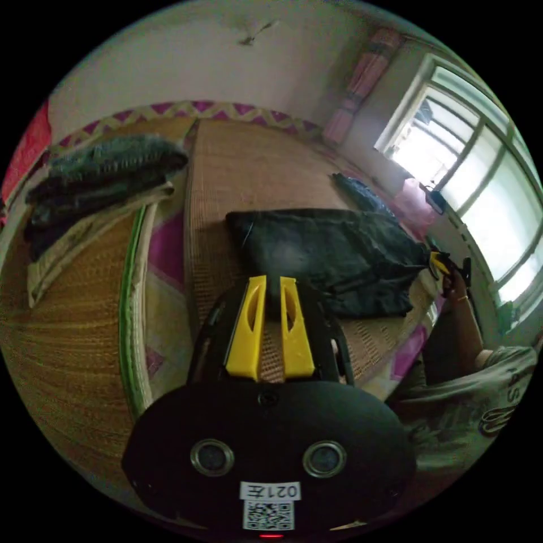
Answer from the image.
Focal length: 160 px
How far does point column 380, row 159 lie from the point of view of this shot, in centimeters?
118.5

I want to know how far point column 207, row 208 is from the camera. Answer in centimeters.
33.8

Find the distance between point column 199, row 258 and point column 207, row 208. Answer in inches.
5.7

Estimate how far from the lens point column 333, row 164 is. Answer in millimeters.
1025

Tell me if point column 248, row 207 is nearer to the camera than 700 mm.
Yes.

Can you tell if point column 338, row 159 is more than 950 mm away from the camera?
Yes.

